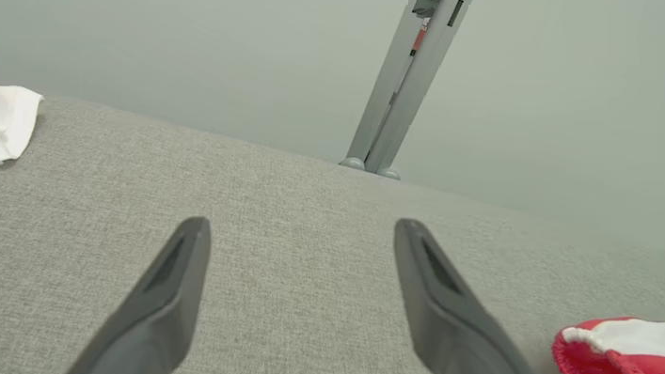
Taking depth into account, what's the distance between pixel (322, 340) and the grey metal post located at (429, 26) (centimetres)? distance from pixel (322, 340) to the grey metal post located at (429, 26) is roughly 53 centimetres
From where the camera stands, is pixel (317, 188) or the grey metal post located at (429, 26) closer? Of the grey metal post located at (429, 26) and pixel (317, 188), the one nearer the lens is pixel (317, 188).
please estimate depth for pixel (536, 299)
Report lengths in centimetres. Pixel (536, 299) sits 32 centimetres from the camera.
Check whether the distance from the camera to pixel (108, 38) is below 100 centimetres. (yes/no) Yes
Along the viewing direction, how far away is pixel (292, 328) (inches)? The z-distance from the camera to pixel (292, 328) is 9 inches.
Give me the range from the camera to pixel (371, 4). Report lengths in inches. Measured from the camera, pixel (371, 4) is 24 inches away.
